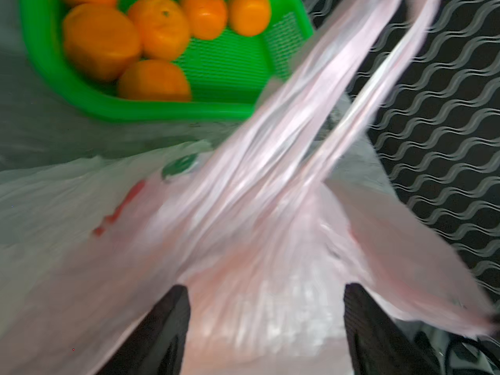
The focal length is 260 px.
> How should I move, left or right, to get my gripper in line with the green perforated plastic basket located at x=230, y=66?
Pretty sure it's left.
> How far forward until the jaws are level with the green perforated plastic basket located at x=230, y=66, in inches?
Still 15.9 inches.
